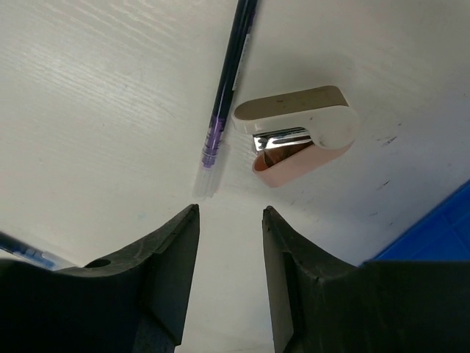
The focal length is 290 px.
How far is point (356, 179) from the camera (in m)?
0.201
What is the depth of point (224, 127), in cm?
17.4
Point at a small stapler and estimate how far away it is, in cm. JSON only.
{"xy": [302, 129], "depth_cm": 15.3}
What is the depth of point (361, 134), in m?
0.179
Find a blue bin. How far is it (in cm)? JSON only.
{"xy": [439, 237], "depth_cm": 20.5}
